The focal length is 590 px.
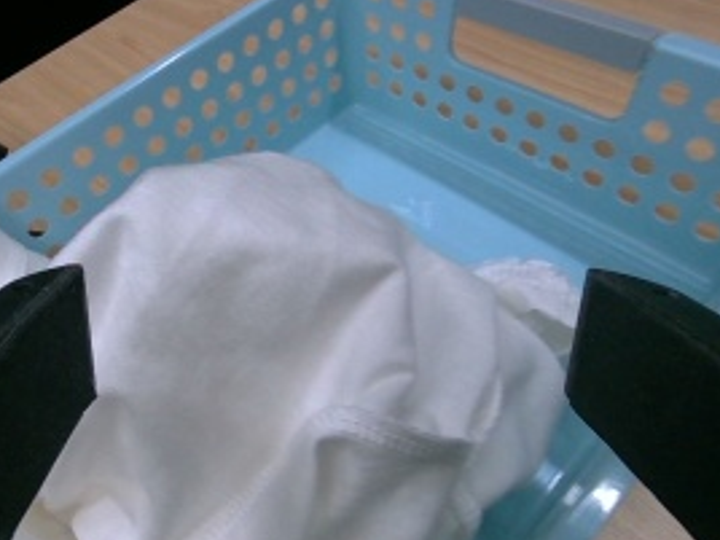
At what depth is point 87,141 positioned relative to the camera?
21.4 cm

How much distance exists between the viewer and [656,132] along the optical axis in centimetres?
22.6

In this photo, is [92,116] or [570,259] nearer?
[92,116]

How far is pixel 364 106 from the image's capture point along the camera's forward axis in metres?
0.317

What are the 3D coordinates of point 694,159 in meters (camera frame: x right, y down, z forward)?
(0.116, -0.039, 0.222)

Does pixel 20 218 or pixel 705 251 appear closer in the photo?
pixel 20 218

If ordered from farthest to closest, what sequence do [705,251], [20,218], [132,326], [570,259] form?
[570,259] > [705,251] > [20,218] > [132,326]

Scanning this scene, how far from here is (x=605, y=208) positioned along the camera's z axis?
0.844 feet

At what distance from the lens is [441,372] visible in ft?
0.427

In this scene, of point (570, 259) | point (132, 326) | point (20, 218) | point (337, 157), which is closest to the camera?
point (132, 326)

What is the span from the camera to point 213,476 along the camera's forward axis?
12.8 centimetres

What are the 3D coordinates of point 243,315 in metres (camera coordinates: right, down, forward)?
(-0.026, 0.010, 0.127)

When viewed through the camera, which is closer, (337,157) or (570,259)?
(570,259)

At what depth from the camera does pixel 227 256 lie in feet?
0.406

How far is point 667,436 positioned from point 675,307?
0.057ft

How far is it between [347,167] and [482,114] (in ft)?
0.226

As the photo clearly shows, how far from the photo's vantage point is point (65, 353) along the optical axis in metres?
0.080

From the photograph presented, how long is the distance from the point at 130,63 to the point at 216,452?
328 mm

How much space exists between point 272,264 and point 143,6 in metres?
0.380

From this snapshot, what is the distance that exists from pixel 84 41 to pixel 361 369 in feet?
1.281

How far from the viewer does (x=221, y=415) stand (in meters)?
0.129

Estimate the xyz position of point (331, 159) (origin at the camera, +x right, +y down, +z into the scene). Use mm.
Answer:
(-15, -57, 302)

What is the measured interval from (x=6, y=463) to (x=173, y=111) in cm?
19.9
